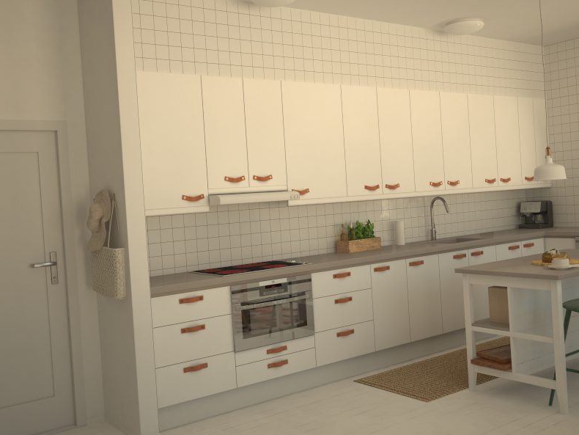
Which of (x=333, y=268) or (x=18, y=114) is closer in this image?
(x=18, y=114)

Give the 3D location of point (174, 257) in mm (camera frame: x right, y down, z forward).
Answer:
(-839, 294, 4773)

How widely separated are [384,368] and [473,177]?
2.14m

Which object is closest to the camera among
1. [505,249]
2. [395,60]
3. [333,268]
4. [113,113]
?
[113,113]

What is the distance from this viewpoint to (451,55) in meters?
6.12

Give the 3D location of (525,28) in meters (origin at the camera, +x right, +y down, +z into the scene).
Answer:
(2.25, -1.80, 6.13)

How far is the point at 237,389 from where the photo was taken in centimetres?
449

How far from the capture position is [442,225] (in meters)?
6.49

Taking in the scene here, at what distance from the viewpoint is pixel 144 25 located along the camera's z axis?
4307 mm

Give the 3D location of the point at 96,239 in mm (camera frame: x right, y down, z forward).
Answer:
(-1219, 138, 4122)

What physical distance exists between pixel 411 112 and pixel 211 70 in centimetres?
202

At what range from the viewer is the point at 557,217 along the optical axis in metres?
7.03

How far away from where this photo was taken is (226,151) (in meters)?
4.66

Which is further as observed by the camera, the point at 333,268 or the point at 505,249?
the point at 505,249

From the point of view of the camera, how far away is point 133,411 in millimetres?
4032

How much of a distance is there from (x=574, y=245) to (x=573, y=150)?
1130 millimetres

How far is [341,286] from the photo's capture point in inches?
196

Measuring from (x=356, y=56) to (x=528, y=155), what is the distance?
249cm

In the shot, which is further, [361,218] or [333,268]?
[361,218]

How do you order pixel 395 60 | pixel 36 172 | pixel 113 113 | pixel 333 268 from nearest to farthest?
pixel 113 113
pixel 36 172
pixel 333 268
pixel 395 60

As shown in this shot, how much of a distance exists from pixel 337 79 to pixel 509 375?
260cm

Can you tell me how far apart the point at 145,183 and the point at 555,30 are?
14.4 feet

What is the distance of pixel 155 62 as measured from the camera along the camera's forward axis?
435cm
